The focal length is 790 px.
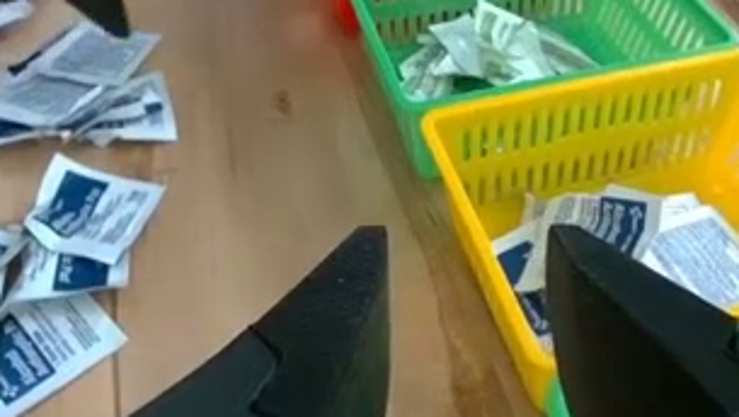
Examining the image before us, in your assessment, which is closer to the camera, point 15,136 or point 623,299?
point 623,299

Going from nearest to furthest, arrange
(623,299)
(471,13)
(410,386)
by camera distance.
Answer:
(623,299)
(410,386)
(471,13)

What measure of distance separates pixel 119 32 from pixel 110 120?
0.143 ft

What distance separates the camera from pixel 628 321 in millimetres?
83

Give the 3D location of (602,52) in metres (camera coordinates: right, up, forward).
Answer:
(0.121, 0.081, 0.400)

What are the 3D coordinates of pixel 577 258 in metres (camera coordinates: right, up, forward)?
(0.026, -0.006, 0.100)

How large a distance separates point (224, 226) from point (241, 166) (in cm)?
3.5

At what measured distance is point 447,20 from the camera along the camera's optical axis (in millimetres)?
401

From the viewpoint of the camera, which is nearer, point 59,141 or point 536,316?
point 536,316

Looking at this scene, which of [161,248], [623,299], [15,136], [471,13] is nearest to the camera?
[623,299]

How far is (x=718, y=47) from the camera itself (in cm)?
32.9

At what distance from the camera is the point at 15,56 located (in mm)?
408

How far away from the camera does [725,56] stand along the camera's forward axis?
0.31m

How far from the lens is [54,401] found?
28.4cm

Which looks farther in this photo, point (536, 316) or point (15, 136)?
point (15, 136)

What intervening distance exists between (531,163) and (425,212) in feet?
0.16

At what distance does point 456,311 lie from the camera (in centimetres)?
30.4

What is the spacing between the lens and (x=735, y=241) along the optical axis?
11.54 inches

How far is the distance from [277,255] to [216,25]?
0.529 ft

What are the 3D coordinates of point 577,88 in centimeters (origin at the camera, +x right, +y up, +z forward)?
(8.2, 4.7, 30.2)

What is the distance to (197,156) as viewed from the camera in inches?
14.16

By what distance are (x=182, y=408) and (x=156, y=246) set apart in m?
0.27

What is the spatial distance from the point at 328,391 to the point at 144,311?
0.838 feet
